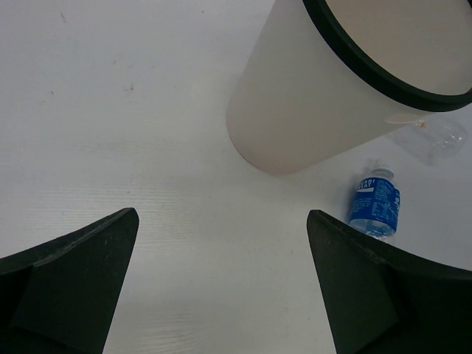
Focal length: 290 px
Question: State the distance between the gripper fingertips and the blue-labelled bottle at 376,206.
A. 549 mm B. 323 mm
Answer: B

